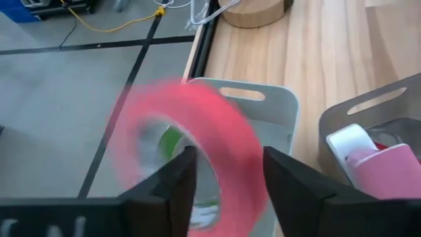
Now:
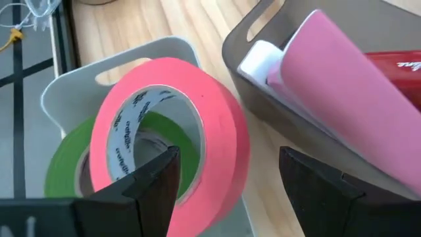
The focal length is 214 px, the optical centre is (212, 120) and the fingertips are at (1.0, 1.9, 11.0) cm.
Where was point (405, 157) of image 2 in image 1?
out of view
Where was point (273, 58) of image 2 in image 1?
[360, 142]
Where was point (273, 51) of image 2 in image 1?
[362, 136]
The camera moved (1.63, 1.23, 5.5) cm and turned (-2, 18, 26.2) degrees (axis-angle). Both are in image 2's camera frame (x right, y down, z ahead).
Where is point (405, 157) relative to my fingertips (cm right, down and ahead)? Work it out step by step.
In image 1: out of view, so can't triangulate
Estimated depth ≈ 10.8 cm
Right of the camera ≈ 9.9 cm
Down from the camera ≈ 1.9 cm
Offset = (right, down, depth) − fingertips = (9.9, 1.9, 10.8) − (1.0, 1.9, 11.0) = (8.9, 0.0, -0.2) cm
Between the fingers? no
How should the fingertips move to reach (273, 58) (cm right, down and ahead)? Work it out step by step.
In image 1: (360, 142)
Lens distortion: small
Without the rotation = (360, 142) rotated by (2, -18, -26.2) degrees = (272, 88)
Shift in y = 88 − 58 = 30 px
Pixels from centre = 88 − 120 = -32 px
Depth = (focal length × move down − pixels from centre × move ahead) ÷ shift = (214 × 1.23 − (-32) × 5.5) ÷ 30 = (263.22 − (-176)) ÷ 30 = 439.22 ÷ 30 = 14.6 cm
Right of the camera = (x − centre x) × depth ÷ focal length = (273 − 212) × 14.6 ÷ 214 = 4.2 cm
Down from the camera = (y − centre y) × depth ÷ focal length = (58 − 120) × 14.6 ÷ 214 = -4.2 cm
Offset = (right, down, depth) − fingertips = (4.2, -4.2, 14.6) − (1.0, 1.9, 11.0) = (3.2, -6.1, 3.6) cm
Between the fingers? no
